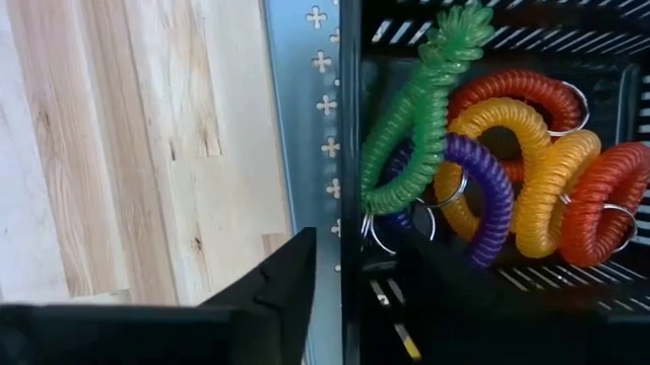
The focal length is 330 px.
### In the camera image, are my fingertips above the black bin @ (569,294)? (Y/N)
Y

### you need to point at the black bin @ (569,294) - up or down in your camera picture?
down

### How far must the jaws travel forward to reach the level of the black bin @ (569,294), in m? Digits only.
0.007

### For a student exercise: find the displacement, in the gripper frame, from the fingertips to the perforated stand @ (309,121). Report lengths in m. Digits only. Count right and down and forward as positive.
[-0.017, -0.034, 0.032]

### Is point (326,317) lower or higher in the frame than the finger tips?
lower

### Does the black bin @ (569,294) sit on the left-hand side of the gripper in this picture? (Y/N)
N

